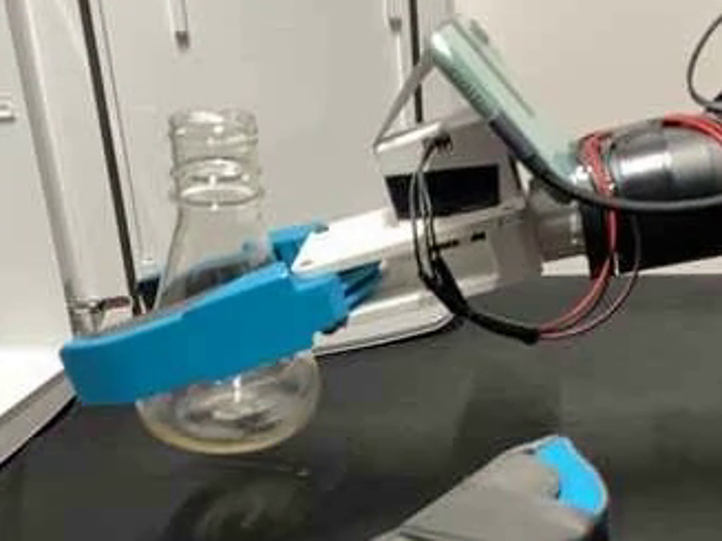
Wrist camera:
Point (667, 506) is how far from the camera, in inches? 18.2 in
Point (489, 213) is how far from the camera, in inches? 16.6 in
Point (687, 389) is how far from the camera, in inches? 23.4 in
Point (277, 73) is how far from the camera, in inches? 26.1 in
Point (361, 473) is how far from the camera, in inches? 20.5 in
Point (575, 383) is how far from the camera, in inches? 24.2 in
